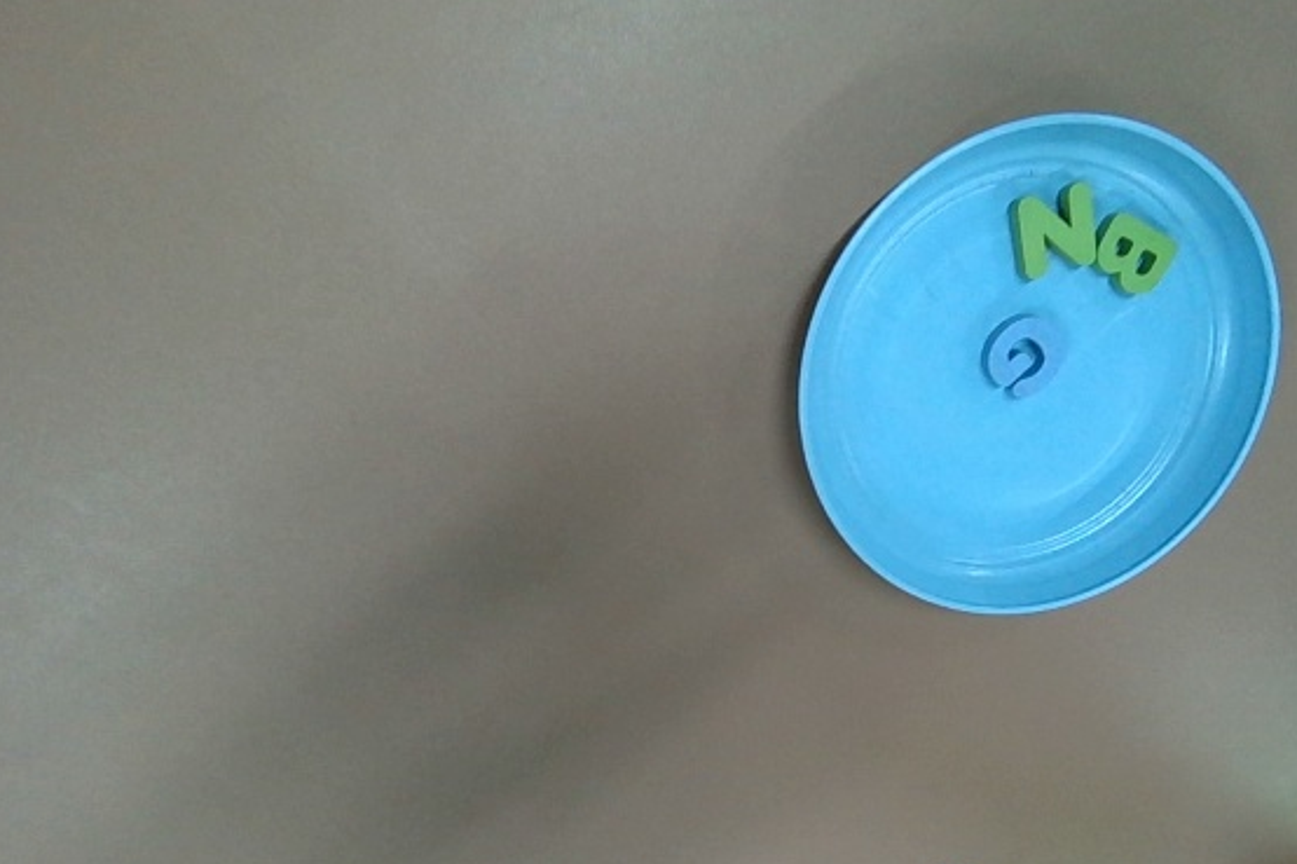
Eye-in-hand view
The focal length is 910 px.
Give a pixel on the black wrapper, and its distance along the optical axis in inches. not visible
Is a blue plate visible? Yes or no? yes
